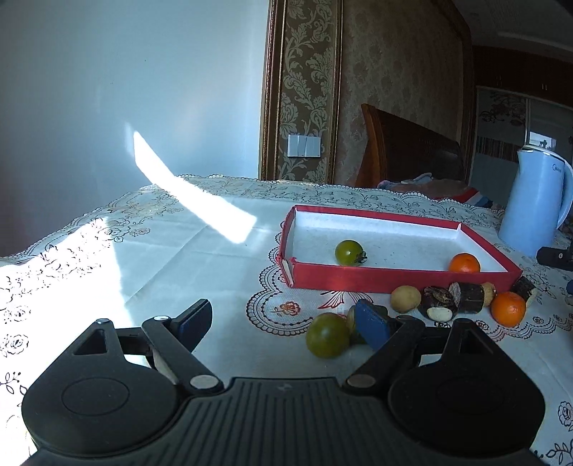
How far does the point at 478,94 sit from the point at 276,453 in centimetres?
420.1

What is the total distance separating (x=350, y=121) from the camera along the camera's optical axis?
123.6 centimetres

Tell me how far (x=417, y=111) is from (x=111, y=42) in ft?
6.213

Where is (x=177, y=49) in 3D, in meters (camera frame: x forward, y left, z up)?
(0.683, 0.357, 0.636)

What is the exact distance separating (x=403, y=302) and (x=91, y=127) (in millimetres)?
921

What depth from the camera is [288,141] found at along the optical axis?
99.4 centimetres

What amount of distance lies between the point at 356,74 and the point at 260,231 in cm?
119.6

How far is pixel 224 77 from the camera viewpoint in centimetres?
80.1

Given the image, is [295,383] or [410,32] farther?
[410,32]

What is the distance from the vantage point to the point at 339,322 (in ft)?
0.596

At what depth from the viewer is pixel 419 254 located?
0.354 meters

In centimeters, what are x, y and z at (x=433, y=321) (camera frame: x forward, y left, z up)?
(22.2, -14.5, -8.0)

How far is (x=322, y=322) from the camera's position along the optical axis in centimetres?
18.2

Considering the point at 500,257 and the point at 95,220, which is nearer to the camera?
the point at 500,257

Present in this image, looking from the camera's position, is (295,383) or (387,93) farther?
(387,93)

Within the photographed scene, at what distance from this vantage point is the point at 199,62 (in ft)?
2.428

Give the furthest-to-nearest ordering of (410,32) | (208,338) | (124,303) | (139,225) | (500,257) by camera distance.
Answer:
(410,32) > (139,225) > (500,257) > (124,303) > (208,338)

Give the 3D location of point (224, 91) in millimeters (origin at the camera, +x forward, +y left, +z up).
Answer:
(821, 205, 515)

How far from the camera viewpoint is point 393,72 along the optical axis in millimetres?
1333

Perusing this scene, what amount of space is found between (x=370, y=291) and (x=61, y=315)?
12.16 inches

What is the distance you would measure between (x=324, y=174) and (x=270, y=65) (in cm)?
54.1

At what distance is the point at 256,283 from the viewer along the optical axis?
0.896 feet

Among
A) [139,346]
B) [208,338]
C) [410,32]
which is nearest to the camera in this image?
[139,346]
